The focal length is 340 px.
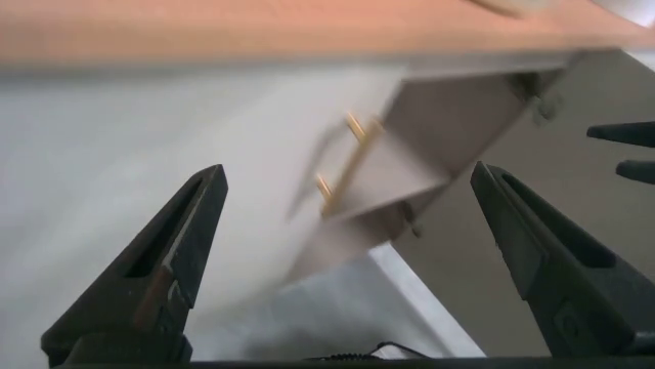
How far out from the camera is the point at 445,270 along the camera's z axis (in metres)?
0.772

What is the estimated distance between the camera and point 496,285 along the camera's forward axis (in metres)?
0.690

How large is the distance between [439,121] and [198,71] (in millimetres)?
618

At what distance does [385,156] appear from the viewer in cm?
67.7

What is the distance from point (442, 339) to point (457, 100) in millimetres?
654

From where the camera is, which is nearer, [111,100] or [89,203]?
[111,100]

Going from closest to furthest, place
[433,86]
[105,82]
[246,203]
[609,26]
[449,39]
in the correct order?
[105,82], [449,39], [246,203], [609,26], [433,86]

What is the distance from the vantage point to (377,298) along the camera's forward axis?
2.991 ft

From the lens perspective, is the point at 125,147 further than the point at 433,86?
No

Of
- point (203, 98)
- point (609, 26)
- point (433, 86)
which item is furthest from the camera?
point (433, 86)

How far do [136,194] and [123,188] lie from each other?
1.2 centimetres

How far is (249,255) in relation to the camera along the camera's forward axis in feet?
1.342

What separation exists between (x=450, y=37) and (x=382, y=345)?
0.783m

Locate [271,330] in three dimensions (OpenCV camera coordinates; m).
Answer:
(-0.127, 0.332, 0.779)

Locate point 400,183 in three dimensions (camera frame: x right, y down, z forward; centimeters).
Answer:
(14.5, -0.9, 64.6)

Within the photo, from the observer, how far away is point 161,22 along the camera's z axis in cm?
11.6

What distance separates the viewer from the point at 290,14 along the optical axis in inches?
5.90

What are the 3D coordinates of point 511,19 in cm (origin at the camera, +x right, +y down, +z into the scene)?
(16.3, -14.8, 29.0)

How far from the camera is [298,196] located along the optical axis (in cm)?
34.7

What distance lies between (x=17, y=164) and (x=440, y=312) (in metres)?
1.007

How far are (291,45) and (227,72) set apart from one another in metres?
0.035

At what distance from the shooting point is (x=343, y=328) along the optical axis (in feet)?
2.754

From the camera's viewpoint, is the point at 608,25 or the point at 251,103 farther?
the point at 608,25
